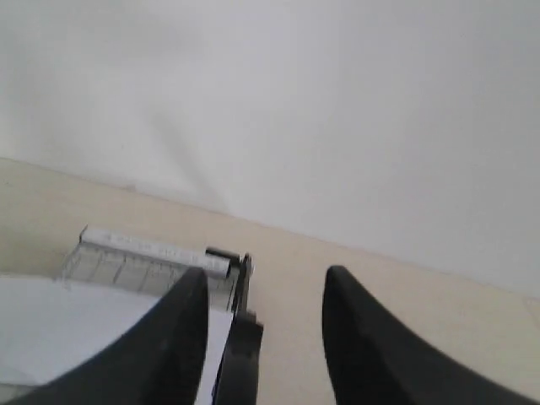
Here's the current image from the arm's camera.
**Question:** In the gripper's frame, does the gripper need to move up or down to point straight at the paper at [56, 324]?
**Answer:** down

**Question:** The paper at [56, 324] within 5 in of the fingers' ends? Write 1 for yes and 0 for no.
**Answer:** 0

